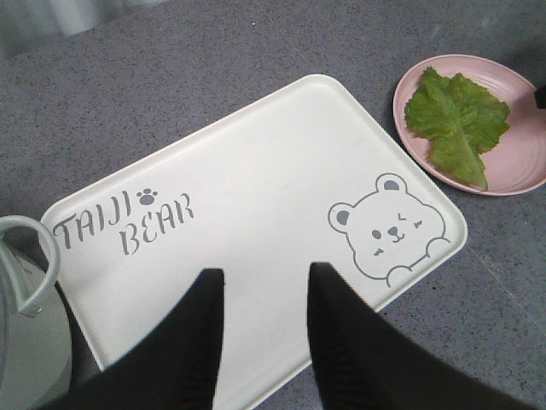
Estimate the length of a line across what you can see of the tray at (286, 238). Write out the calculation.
Actual size ≈ 37.3 cm
Edges: (86, 339), (421, 170)
Size in the image = √((421 − 86)² + (339 − 170)²) = 375 px
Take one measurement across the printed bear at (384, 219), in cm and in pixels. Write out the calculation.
Actual size ≈ 8.5 cm
Edges: (366, 195), (416, 264)
Size in the image = √((416 − 366)² + (264 − 195)²) = 85 px
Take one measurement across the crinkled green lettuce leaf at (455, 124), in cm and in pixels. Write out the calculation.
Actual size ≈ 10.9 cm
Edges: (408, 101), (495, 144)
Size in the image = √((495 − 408)² + (144 − 101)²) = 97 px
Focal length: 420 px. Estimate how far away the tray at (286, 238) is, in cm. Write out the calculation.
Depth = focal length × actual size / size in the image = 420 × 37.3 / 375 = 41.8 cm
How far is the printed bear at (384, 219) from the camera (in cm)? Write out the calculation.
Depth = focal length × actual size / size in the image = 420 × 8.5 / 85 = 42.0 cm
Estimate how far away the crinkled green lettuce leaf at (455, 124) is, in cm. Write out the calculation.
Depth = focal length × actual size / size in the image = 420 × 10.9 / 97 = 47.2 cm
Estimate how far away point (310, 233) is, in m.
0.430
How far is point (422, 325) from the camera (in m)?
0.400
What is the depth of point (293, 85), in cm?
50.6
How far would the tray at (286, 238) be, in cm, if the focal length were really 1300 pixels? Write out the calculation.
Depth = focal length × actual size / size in the image = 1300 × 37.3 / 375 = 129.3 cm
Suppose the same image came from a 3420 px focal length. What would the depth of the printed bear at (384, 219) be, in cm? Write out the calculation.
Depth = focal length × actual size / size in the image = 3420 × 8.5 / 85 = 342.0 cm
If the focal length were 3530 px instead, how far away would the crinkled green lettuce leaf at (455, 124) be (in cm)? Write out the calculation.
Depth = focal length × actual size / size in the image = 3530 × 10.9 / 97 = 396.7 cm
